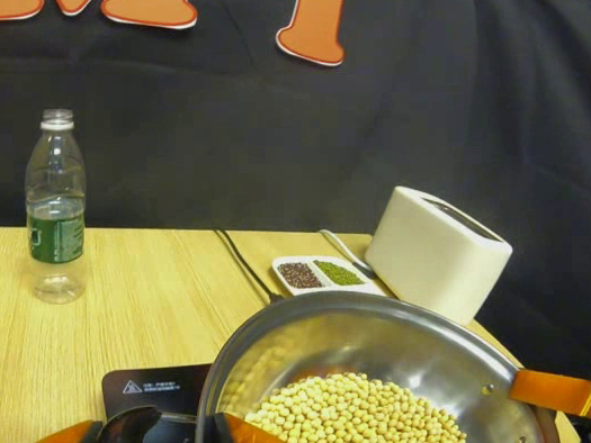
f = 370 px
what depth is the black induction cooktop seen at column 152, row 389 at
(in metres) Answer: 0.210 metres.
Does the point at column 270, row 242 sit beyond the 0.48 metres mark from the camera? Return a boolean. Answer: True
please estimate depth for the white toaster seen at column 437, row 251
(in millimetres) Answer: 484 millimetres.
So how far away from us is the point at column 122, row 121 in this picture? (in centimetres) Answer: 52.8 centimetres.
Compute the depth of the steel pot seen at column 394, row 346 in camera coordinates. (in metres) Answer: 0.285 metres.
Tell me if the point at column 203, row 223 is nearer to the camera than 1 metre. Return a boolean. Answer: True
